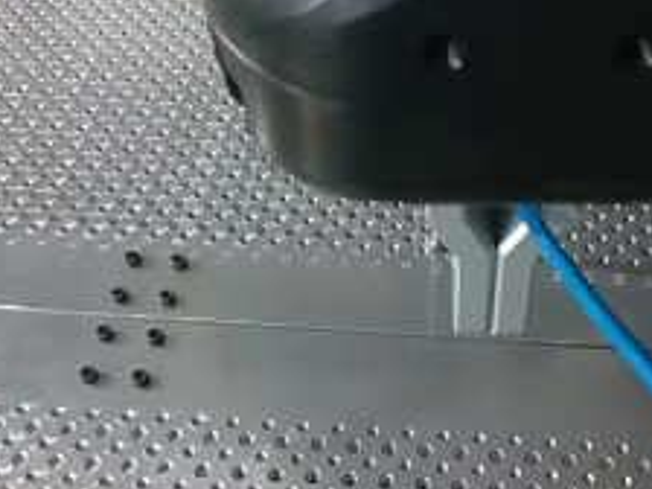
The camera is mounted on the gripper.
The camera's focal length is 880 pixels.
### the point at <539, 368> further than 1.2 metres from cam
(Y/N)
N

